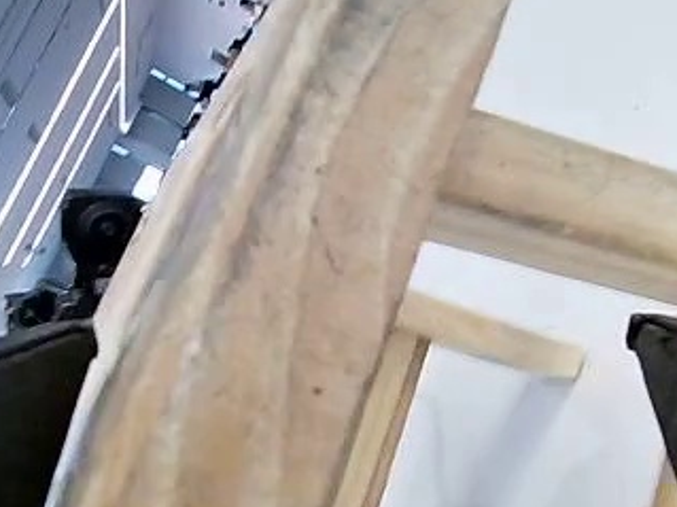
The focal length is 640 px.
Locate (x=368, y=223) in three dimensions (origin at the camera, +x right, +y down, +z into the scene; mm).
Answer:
(4, -4, 82)

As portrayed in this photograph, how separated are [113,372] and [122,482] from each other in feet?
0.05

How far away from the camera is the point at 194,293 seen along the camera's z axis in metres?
0.08

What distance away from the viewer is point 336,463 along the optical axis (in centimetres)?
8.2

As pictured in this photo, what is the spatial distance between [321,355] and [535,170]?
4.5 cm

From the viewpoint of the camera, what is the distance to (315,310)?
84mm

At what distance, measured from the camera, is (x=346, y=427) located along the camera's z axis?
0.272 ft

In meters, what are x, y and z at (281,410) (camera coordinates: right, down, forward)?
(-0.007, 0.020, 0.081)

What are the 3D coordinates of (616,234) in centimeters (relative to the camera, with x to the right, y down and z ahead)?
(4.5, -0.3, 10.1)

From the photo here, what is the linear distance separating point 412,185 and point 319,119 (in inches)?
0.59

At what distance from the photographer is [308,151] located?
8.2 cm

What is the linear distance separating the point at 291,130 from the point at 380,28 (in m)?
0.02

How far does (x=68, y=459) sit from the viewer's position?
3.26 inches

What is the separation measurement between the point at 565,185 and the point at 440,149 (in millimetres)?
25

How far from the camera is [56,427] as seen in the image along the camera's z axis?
0.09 metres

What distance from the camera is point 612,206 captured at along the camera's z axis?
10.0 cm

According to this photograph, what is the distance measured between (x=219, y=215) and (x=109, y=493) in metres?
0.04

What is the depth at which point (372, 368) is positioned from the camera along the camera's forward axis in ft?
0.28
